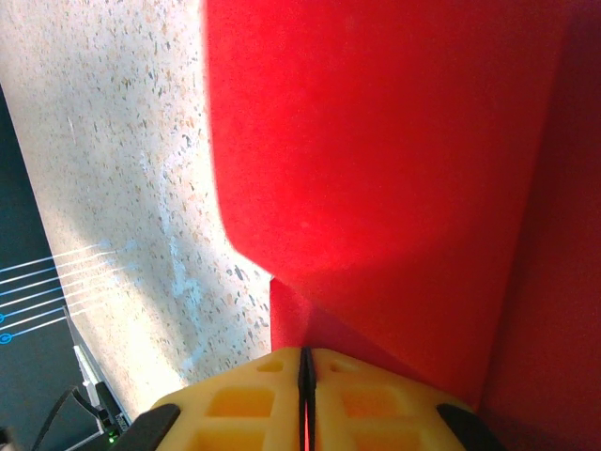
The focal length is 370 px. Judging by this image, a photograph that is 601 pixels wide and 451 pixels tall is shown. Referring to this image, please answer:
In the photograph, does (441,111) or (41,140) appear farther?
(41,140)

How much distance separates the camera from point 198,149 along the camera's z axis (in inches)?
4.49

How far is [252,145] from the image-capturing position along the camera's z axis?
0.295 feet

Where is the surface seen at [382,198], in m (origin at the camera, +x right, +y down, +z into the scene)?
(0.014, -0.005, 0.064)

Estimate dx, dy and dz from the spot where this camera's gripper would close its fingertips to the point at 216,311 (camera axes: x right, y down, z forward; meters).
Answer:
(-0.033, -0.004, 0.044)

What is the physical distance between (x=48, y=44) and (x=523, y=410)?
289 millimetres

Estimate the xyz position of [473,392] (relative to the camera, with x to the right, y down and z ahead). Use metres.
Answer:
(0.029, 0.027, 0.061)

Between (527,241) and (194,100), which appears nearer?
(527,241)

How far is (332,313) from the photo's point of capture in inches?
3.23

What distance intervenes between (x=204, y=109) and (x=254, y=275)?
0.05 m

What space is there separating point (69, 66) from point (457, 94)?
0.22 m

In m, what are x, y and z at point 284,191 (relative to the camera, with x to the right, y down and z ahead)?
(-0.004, -0.009, 0.084)

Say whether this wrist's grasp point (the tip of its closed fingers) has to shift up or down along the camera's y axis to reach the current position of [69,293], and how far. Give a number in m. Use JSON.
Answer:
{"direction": "down", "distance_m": 0.055}

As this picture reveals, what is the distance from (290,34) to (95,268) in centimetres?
29.6

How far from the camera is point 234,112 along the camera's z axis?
9.3cm

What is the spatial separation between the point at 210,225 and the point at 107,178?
0.11 meters

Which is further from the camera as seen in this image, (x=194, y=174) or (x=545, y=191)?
(x=194, y=174)

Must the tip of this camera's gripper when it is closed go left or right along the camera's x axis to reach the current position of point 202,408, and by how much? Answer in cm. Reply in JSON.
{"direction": "left", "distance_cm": 1.8}

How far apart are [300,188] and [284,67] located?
0.03 metres

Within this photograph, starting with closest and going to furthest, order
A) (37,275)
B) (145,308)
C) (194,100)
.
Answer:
(194,100) → (145,308) → (37,275)

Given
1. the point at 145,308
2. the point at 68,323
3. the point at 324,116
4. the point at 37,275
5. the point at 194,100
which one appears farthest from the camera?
the point at 68,323

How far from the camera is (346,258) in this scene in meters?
0.07

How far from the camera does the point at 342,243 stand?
0.07 metres

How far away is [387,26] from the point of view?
0.06m

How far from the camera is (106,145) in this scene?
0.19 meters

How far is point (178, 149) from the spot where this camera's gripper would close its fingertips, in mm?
81

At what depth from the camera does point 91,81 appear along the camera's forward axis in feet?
0.58
